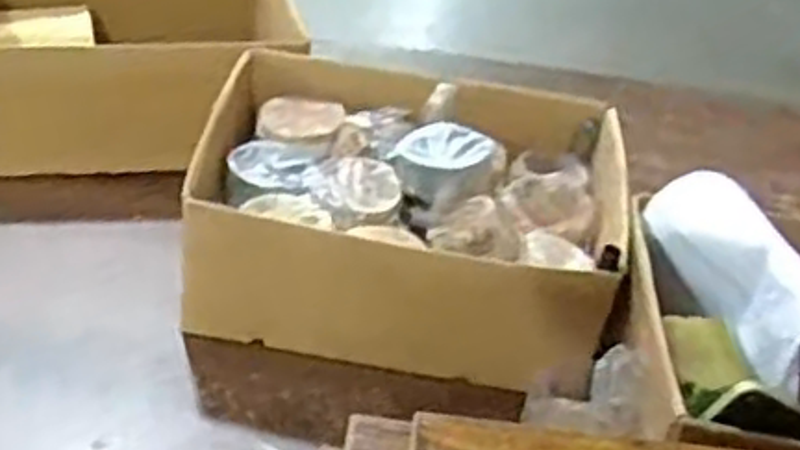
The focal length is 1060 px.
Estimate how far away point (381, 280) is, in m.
0.801
